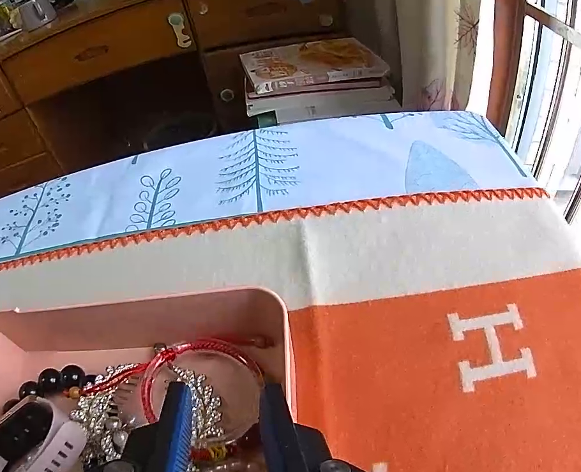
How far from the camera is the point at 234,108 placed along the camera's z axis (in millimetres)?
961

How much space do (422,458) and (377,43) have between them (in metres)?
0.79

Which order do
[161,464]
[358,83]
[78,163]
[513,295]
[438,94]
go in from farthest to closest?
[78,163] > [358,83] > [438,94] > [513,295] > [161,464]

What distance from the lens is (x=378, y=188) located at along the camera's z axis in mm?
271

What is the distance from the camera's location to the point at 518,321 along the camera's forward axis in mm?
189

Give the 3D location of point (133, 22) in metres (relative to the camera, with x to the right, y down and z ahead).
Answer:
(-0.330, -0.511, 0.764)

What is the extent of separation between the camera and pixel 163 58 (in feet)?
2.77

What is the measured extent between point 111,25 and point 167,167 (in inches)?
27.14

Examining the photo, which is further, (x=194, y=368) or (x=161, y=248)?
(x=161, y=248)

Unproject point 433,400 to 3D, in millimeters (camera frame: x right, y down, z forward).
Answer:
(71, 74, 166)

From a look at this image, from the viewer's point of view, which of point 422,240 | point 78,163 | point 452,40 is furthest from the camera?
point 78,163

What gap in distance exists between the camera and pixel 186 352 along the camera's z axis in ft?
0.60

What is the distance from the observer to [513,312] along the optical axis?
0.634 feet

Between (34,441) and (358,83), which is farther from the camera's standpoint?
(358,83)

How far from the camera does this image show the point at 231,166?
1.008 feet

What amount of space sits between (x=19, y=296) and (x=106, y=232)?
0.275ft

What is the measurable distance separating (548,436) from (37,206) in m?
0.43

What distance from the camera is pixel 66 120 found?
101.2cm

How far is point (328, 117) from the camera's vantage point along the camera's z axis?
67.2cm

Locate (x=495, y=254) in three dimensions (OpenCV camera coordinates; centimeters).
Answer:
(12.8, 0.7, 22.1)

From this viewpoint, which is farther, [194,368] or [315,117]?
[315,117]

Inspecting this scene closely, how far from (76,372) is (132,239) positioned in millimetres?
109

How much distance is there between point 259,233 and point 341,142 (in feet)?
0.38
